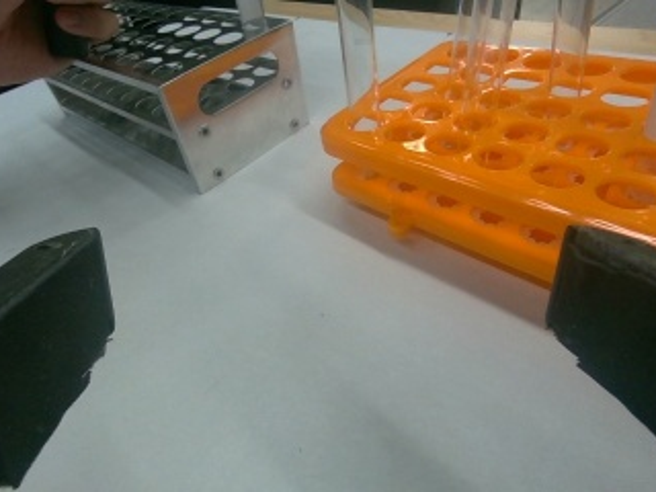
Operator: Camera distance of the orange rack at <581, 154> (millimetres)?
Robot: 186
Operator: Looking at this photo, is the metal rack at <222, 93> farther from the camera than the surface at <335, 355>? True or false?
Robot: true
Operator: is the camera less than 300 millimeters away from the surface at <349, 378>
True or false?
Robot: true
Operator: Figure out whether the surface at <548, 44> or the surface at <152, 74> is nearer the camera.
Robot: surface at <152, 74>
